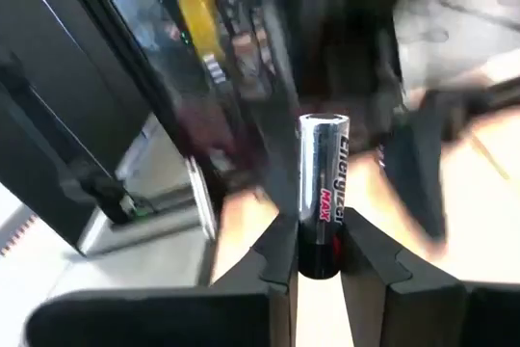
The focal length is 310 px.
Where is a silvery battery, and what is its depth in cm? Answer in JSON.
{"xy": [324, 126], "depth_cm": 8.1}
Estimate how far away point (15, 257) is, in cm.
259.8
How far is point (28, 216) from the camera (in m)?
3.243
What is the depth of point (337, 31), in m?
0.173
